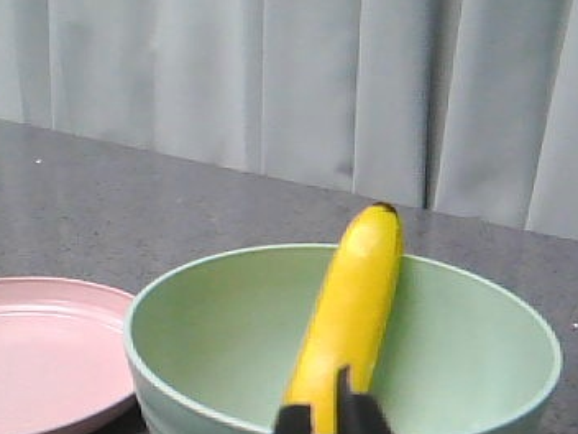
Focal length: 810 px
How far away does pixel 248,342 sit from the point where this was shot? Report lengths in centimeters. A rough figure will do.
45
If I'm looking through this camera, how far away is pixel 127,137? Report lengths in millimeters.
1029
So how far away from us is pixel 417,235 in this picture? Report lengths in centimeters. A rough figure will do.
78
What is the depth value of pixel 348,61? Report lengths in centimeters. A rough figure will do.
85
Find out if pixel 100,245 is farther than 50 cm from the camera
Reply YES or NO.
YES.
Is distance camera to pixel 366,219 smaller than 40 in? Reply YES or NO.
YES.
